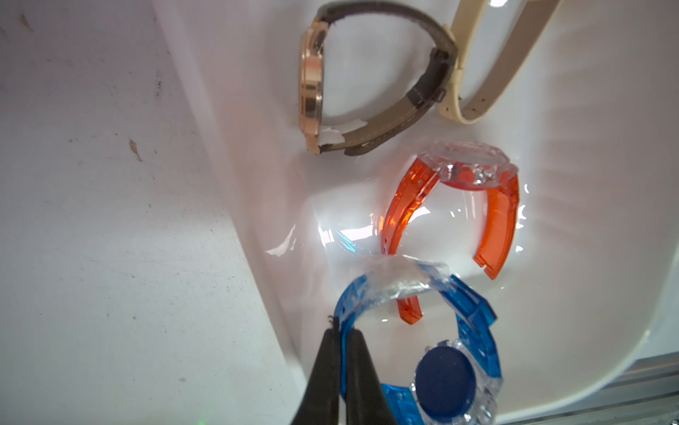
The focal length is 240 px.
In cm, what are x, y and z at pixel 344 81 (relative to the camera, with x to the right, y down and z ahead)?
(0.2, -6.0, 11.9)

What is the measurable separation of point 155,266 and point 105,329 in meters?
0.067

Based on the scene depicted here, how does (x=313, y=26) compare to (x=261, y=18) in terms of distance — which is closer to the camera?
(x=313, y=26)

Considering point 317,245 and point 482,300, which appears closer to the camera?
point 482,300

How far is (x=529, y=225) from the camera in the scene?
5.91 inches

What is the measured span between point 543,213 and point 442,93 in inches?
3.87

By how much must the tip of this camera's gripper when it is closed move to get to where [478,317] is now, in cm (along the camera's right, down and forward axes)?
(6.3, -0.4, 1.4)

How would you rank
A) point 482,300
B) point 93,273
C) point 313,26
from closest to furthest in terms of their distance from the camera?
1. point 313,26
2. point 482,300
3. point 93,273

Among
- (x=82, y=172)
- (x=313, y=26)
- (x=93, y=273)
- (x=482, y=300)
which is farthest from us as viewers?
(x=93, y=273)

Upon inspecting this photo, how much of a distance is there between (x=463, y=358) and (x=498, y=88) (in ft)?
0.402

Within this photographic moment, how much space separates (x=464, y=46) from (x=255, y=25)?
3.70 inches

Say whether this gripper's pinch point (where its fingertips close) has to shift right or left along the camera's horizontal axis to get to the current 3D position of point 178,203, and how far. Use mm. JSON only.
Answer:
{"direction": "left", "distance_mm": 96}

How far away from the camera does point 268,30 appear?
11.1 centimetres

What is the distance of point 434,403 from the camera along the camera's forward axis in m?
0.109

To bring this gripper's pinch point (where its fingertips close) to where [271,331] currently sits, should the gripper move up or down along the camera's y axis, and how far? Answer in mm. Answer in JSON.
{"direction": "down", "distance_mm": 34}

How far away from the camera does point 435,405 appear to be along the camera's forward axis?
0.356 ft

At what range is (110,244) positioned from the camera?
14.6cm

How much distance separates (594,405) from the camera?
0.751 feet

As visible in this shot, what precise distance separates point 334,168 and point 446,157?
0.058 meters

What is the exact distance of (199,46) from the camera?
114 millimetres

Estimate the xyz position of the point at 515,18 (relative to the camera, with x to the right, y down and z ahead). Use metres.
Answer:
(0.084, -0.086, 0.114)

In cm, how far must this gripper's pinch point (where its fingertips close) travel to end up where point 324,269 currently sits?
6.4

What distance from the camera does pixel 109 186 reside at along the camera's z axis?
13.4 cm

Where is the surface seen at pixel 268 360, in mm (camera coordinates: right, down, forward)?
(-56, 110, 185)

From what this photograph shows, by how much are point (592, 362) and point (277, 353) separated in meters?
0.189

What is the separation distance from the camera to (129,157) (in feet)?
0.424
